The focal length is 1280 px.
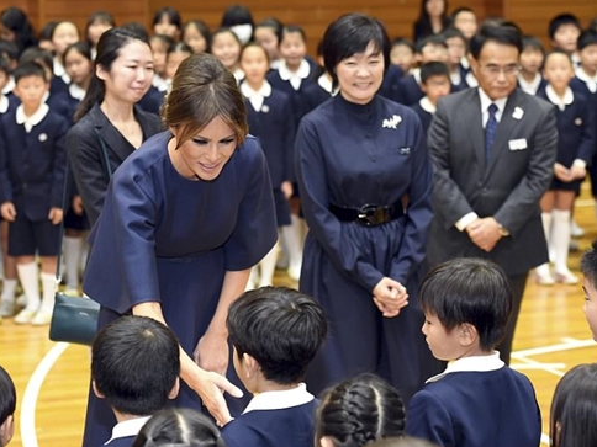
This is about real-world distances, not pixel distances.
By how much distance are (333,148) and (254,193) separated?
94cm

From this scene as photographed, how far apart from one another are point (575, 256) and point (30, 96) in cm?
430

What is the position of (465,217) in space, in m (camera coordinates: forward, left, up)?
(5.52, -0.72, 0.03)

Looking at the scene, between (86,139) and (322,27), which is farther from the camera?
(322,27)

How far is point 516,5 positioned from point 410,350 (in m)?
10.2

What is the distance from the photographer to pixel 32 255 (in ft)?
26.3

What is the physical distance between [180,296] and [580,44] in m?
7.09

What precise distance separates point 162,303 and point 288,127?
5096 millimetres

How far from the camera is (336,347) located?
4858mm

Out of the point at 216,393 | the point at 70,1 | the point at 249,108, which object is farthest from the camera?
the point at 70,1

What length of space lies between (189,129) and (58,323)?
55.1 inches

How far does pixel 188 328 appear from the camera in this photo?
394 cm

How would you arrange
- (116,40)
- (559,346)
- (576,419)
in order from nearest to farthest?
(576,419) → (116,40) → (559,346)

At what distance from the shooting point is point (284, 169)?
886cm

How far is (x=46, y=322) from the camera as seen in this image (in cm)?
788

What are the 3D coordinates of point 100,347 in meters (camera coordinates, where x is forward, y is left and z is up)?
(3.10, 0.48, -0.30)

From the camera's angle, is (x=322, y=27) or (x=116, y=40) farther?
(x=322, y=27)

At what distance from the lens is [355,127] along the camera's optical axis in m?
4.89

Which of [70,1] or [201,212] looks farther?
[70,1]

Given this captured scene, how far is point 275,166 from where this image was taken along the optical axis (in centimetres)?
879

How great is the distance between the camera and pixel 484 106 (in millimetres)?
5648

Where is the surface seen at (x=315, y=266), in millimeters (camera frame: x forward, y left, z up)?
(4962, -65, -168)

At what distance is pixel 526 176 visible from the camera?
5.65 metres
